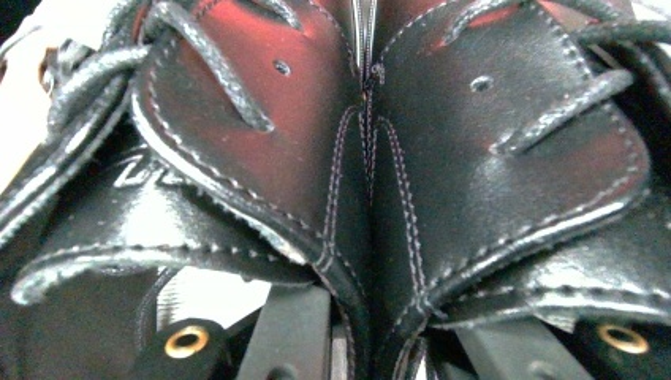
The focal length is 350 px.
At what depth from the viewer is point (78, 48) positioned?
1.184ft
